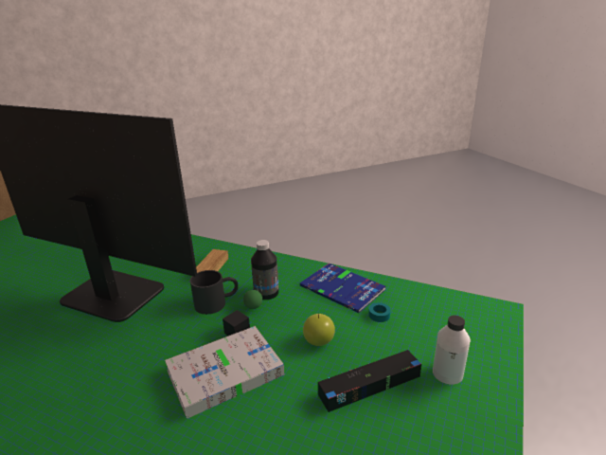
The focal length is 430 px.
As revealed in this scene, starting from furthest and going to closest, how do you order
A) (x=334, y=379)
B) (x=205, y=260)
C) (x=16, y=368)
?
(x=205, y=260) > (x=16, y=368) > (x=334, y=379)

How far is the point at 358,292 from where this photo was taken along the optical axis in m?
1.097

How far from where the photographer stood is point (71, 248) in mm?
1362

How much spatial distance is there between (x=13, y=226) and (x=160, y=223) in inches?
36.23

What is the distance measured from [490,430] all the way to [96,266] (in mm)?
921

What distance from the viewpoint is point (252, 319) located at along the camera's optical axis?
3.362 ft

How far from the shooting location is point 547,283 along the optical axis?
2.184m

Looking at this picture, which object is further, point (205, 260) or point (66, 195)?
point (205, 260)

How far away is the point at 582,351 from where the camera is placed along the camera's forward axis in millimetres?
1755

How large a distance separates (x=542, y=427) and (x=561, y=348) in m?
0.454

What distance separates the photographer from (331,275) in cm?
117.1

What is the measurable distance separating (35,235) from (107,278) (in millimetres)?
266

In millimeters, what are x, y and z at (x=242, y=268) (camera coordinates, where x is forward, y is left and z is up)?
(1231, 171, -117)

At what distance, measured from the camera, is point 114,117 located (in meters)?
0.863

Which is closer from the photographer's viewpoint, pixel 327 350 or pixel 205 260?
pixel 327 350

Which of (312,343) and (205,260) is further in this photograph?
(205,260)

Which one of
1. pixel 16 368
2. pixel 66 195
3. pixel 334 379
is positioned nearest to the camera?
pixel 334 379

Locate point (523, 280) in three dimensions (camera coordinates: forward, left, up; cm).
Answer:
(221.9, -113.1, -27.0)

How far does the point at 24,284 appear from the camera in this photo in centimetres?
118.5

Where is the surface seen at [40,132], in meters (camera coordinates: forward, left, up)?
(0.970, 0.590, 0.214)

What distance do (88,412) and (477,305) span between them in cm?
87.2

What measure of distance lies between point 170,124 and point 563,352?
69.09 inches

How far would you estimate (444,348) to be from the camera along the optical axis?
31.76 inches
